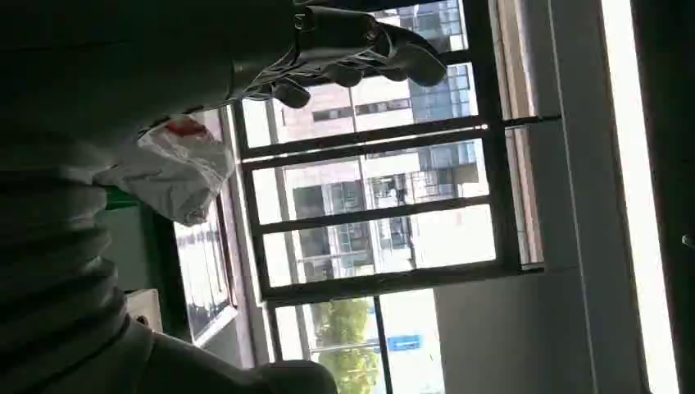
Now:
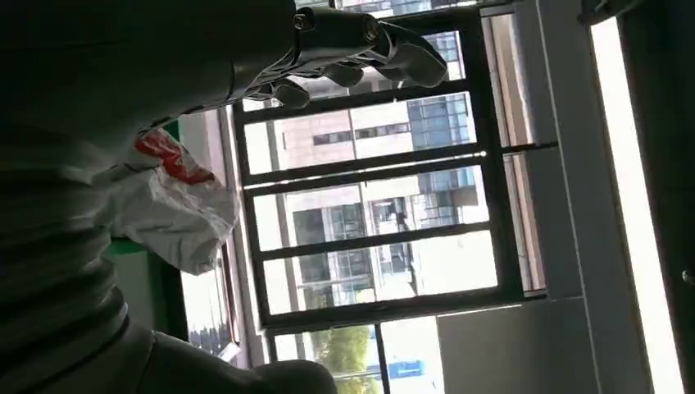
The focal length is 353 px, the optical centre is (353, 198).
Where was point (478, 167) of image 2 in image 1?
[479, 140]
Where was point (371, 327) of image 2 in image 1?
[370, 299]
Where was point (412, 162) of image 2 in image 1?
[413, 135]
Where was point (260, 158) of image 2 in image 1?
[258, 133]
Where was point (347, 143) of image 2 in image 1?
[347, 119]
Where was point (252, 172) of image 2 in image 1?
[251, 146]
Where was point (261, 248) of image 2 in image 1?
[261, 222]
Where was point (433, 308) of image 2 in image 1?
[432, 281]
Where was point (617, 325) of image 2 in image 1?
[612, 297]
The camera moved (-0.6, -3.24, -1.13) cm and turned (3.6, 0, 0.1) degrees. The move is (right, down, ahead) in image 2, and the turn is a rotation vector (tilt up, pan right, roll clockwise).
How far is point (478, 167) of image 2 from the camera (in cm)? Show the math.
In image 1: (479, 140)
Lens distortion: small
With the camera's turn undone = (479, 140) rotated by (-3.6, 0, -0.1) degrees = (478, 162)
Shift in y = 162 - 167 = -5 px, too small to triangulate
Depth by eye ~ 266.6 cm
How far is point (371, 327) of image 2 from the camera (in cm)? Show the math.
In image 1: (370, 299)
Lens distortion: small
With the camera's turn undone = (370, 299) rotated by (-3.6, 0, -0.1) degrees = (371, 323)
Shift in y = 323 - 327 = -4 px, too small to triangulate
Depth by eye ~ 269.5 cm
